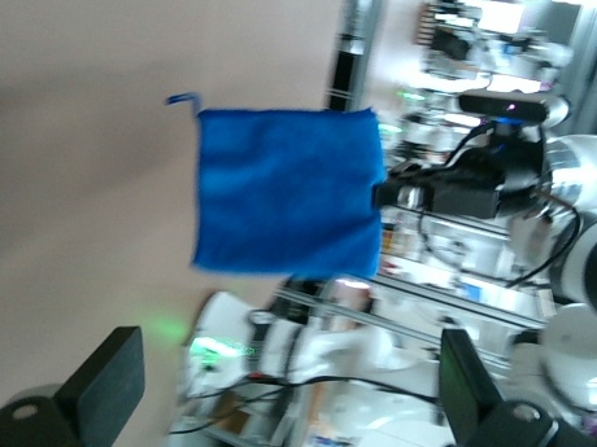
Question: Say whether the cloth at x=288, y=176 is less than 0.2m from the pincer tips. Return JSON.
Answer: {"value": false}

